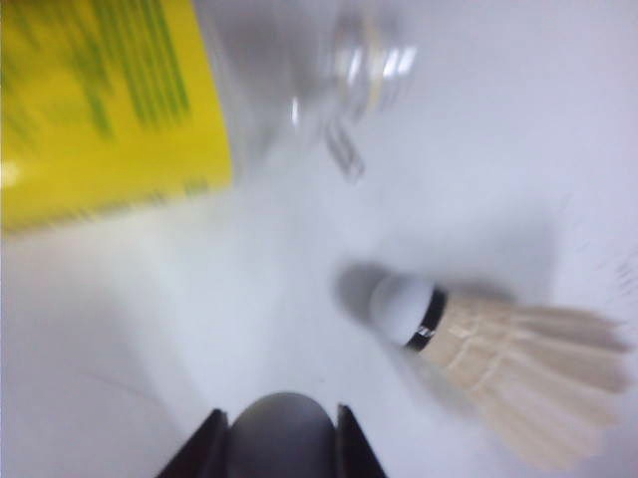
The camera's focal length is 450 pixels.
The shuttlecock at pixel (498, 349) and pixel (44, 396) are 6 inches apart.
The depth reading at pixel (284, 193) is 7 inches.
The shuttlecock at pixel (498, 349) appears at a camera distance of 6 inches.
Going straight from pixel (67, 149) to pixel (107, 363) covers 3 inches.
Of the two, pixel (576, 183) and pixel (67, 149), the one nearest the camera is pixel (67, 149).
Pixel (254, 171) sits 7 inches from the camera.
